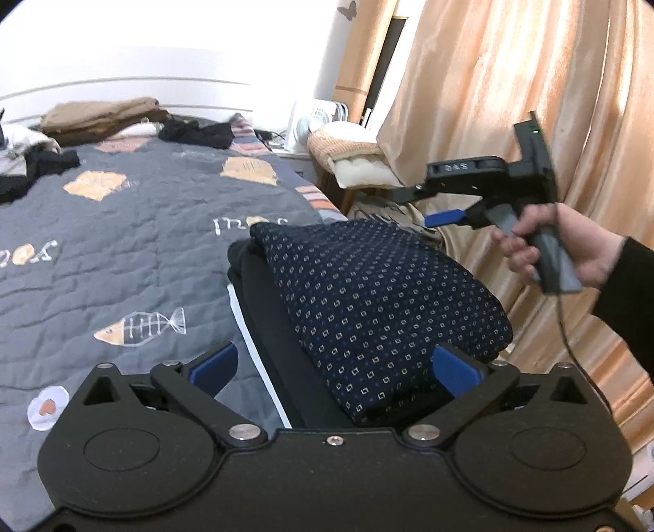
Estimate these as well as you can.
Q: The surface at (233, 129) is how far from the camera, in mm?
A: 1453
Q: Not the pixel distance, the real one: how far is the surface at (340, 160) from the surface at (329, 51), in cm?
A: 96.3
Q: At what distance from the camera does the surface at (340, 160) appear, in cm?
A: 136.7
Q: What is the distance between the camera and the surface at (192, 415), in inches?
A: 2.6
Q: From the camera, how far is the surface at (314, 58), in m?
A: 1.622
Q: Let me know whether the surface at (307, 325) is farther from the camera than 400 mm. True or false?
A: False
